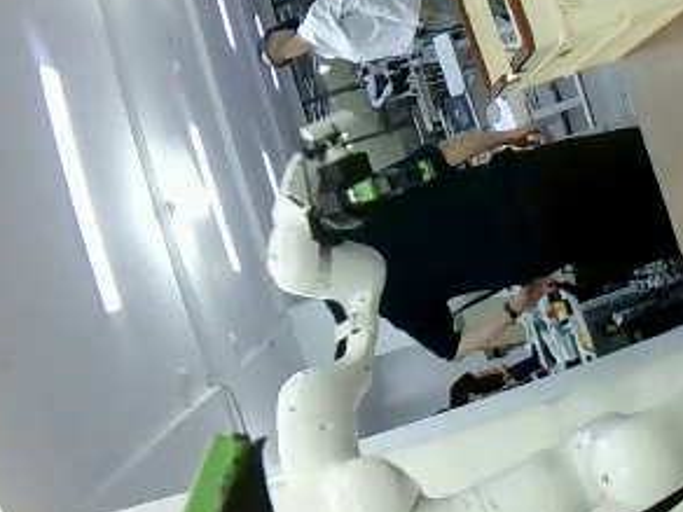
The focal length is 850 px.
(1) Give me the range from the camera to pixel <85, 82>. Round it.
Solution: Depth: 371 cm.
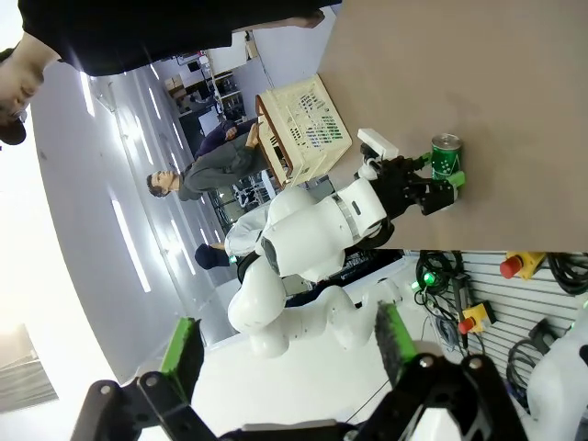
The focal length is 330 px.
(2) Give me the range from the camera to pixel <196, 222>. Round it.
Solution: Depth: 597 cm.
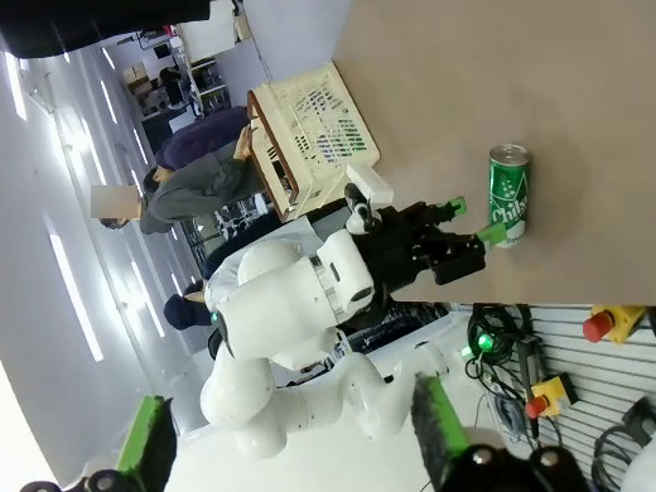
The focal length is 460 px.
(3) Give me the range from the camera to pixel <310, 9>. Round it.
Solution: Depth: 335 cm.
